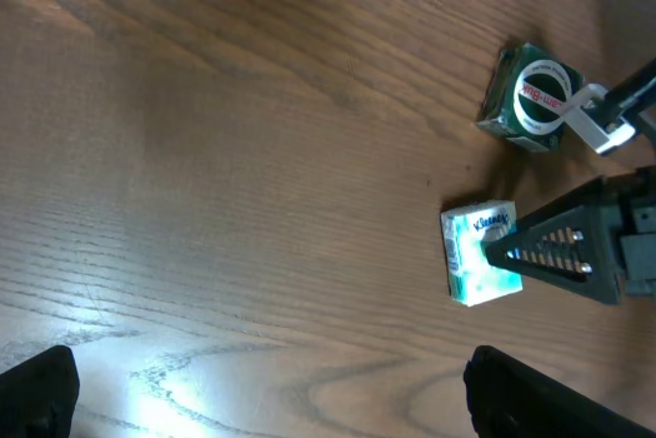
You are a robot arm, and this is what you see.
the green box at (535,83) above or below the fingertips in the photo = above
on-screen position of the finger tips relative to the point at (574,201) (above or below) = below
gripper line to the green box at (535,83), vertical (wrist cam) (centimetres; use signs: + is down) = -3.5
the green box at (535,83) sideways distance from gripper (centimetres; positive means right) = 20.4
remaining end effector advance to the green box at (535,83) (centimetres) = 25.3
